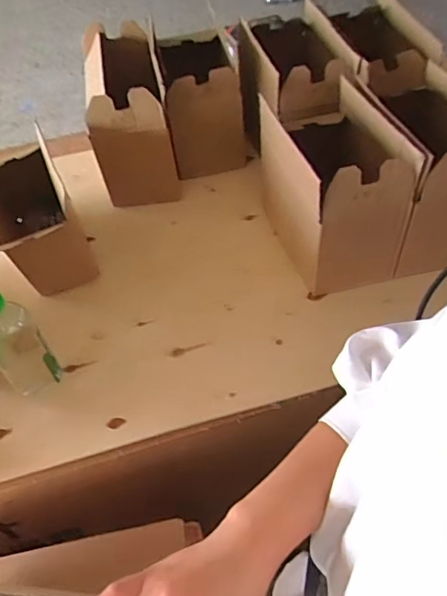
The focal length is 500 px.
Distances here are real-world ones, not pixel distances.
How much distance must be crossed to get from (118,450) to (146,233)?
403 millimetres

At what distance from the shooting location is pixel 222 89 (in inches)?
32.21

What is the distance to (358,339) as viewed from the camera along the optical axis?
1.545 feet

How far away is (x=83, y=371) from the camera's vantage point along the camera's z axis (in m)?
0.722

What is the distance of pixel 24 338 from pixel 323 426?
0.406m

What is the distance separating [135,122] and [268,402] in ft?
1.608

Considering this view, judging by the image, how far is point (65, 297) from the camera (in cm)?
80.3

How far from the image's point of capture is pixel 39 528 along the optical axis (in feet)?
2.362

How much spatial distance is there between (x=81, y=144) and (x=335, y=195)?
25.72 inches

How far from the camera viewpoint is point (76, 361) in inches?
28.81

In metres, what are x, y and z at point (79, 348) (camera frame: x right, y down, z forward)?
(-0.215, 0.076, 0.743)

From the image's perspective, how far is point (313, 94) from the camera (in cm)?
80.0

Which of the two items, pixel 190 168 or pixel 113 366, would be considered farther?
pixel 190 168

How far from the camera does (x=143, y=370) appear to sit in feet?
2.350

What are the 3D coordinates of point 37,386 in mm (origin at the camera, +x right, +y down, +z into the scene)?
(-252, 121, 675)

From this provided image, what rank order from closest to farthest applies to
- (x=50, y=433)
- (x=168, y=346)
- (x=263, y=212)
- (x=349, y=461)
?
1. (x=349, y=461)
2. (x=50, y=433)
3. (x=168, y=346)
4. (x=263, y=212)

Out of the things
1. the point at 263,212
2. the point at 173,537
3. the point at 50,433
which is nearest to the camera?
the point at 173,537

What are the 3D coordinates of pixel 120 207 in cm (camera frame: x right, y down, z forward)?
(-19.7, -17.2, 95.1)

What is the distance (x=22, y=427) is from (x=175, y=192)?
503 millimetres

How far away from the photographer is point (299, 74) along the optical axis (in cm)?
77.7

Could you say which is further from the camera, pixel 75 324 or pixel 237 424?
pixel 75 324

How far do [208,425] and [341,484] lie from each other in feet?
0.971

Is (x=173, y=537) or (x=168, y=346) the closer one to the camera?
(x=173, y=537)
